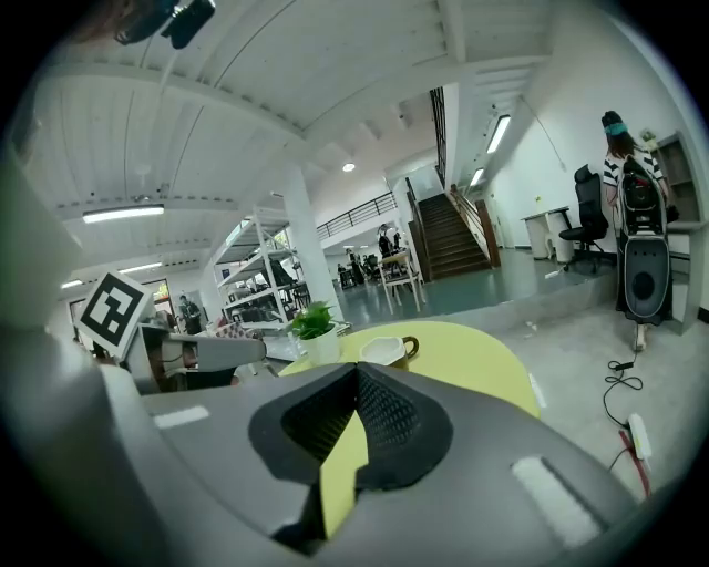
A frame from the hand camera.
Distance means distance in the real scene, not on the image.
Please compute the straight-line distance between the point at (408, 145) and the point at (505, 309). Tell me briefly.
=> 7.14 m
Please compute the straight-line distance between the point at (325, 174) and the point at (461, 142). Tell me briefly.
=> 6.57 m
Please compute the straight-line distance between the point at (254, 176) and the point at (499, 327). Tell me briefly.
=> 3.75 m
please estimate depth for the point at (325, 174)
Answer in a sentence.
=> The camera is 7.08 m from the point at (325, 174).
